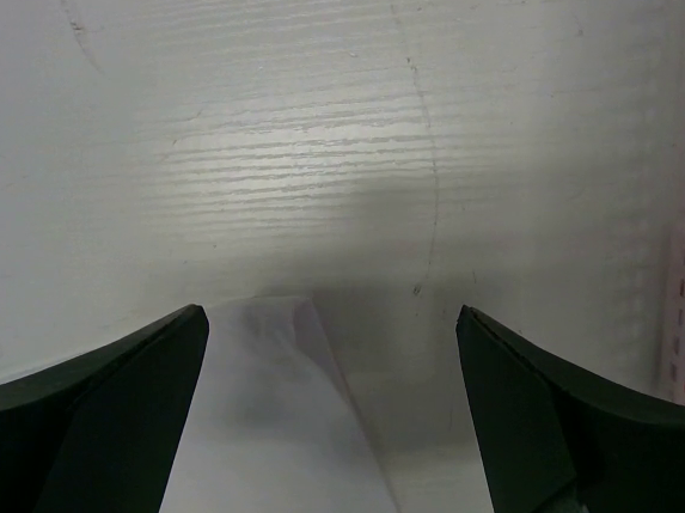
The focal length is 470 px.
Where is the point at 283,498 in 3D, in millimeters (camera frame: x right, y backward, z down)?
(-26, -203, 107)

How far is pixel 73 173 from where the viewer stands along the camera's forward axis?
18.8 cm

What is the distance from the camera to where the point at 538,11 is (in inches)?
6.69

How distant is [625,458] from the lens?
59mm

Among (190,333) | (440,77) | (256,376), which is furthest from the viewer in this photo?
(256,376)

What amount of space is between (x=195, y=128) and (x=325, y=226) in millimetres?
63

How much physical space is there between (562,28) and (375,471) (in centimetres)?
19.1

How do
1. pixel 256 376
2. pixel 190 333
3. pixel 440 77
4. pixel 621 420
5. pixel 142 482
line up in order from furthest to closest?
pixel 256 376 → pixel 440 77 → pixel 190 333 → pixel 142 482 → pixel 621 420

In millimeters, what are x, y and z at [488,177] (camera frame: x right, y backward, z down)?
(56, -179, -30)

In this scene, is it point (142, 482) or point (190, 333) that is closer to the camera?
point (142, 482)

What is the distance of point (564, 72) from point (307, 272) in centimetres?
12.3

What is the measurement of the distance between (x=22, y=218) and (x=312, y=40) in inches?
5.41

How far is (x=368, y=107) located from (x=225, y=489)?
0.17 metres

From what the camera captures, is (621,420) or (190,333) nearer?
(621,420)

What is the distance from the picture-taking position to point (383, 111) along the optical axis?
0.18 m

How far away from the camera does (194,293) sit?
0.19 metres

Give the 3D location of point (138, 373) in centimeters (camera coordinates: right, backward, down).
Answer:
(-4.5, -10.3, 2.6)

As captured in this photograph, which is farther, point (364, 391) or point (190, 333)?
point (364, 391)

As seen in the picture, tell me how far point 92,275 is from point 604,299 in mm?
208

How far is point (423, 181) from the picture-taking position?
181mm

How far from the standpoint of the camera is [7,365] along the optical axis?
0.20 m

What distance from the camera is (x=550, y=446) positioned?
0.08 m

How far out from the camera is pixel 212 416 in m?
0.20
